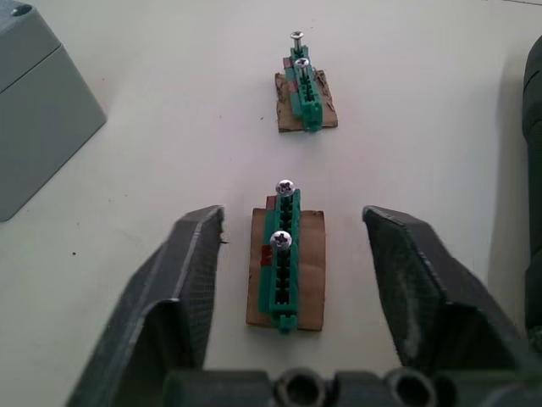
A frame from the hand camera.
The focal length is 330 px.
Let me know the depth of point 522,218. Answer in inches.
About 4.7in

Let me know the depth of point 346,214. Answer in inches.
About 5.0in

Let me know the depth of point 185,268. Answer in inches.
About 2.7in

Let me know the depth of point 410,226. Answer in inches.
About 3.1in

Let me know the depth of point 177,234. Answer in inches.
About 3.1in

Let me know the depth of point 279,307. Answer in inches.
About 3.8in

